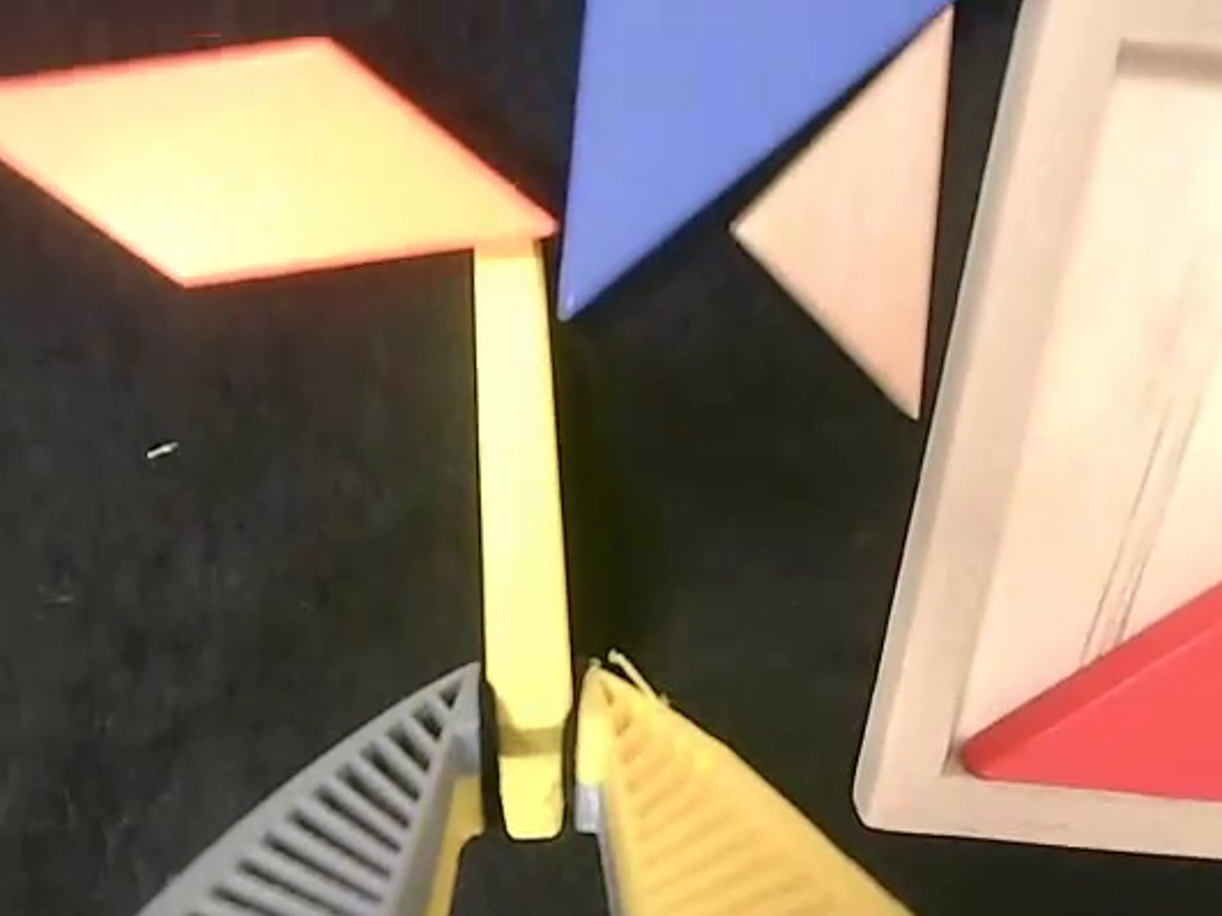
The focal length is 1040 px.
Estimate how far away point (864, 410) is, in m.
0.142
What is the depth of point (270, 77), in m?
0.123
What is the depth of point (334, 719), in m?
0.160
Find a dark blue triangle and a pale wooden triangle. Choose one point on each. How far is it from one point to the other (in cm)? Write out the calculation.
Dark blue triangle: pixel (716, 104), depth ≈ 12.2 cm
Pale wooden triangle: pixel (866, 219), depth ≈ 12.8 cm
Difference across the image ≈ 2.2 cm
Depth difference = 12.8 - 12.2 = 0.6 cm
Distance = √(difference across the image² + depth difference²) = √(2.2² + 0.6²) = 2.3 cm
